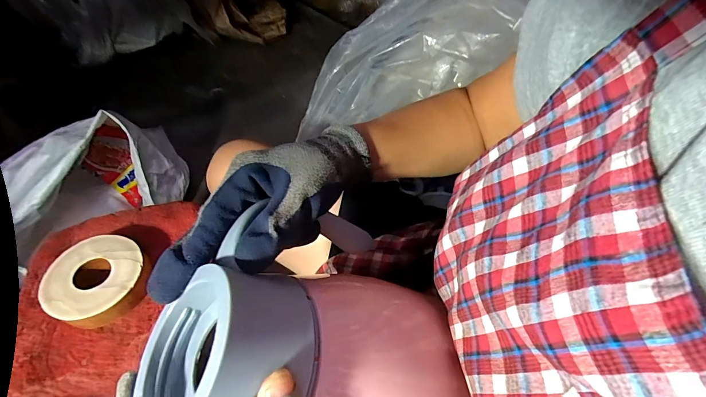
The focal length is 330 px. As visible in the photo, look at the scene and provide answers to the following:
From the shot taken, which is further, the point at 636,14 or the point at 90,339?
the point at 90,339

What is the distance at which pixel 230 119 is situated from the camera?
125.2 centimetres

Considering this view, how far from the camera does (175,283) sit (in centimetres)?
18.1

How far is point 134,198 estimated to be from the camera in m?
0.88

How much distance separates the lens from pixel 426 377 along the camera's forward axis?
8.15 inches

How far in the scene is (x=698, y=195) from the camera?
0.409 ft

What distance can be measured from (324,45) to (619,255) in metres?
1.39

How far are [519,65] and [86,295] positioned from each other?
0.48 meters

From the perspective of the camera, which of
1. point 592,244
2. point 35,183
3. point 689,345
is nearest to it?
point 689,345

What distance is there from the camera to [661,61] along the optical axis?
5.92 inches

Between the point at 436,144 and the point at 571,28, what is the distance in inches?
5.30

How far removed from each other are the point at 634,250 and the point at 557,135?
8.2 centimetres

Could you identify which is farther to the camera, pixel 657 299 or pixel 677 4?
pixel 677 4

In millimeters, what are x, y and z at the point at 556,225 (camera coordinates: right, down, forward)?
(98, 13, 159)

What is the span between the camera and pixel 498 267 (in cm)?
18.0

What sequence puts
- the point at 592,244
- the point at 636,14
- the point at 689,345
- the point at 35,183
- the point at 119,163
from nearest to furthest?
the point at 689,345 < the point at 592,244 < the point at 636,14 < the point at 35,183 < the point at 119,163

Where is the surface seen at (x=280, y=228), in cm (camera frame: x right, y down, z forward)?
(-4.2, 1.7, 19.2)

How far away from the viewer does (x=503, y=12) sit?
539 millimetres

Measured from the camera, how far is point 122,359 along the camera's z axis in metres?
0.34

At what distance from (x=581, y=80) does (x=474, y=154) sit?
16.6 centimetres

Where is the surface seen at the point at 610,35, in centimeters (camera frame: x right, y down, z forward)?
(14.8, -9.4, 19.1)

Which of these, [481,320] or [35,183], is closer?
[481,320]

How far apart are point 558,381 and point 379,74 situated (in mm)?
599
